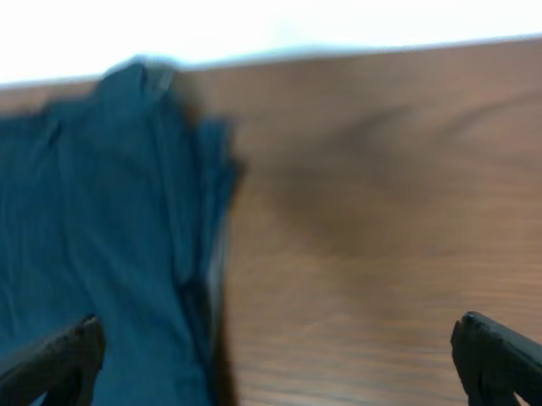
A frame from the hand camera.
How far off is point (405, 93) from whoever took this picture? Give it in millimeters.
337 mm

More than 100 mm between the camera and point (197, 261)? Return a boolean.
true

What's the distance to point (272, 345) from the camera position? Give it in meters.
0.293 m

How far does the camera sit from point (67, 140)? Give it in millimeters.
332 mm

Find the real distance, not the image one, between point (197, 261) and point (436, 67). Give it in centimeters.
27.8 cm

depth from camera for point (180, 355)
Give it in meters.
0.250 m

